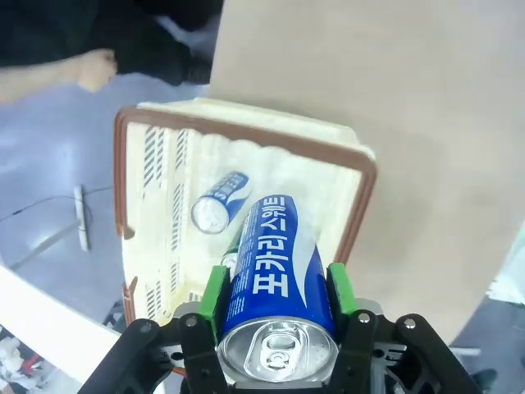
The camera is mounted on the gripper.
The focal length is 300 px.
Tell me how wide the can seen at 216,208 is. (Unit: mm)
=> Approximately 46 mm.
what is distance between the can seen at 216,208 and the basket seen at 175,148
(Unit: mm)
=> approx 112 mm
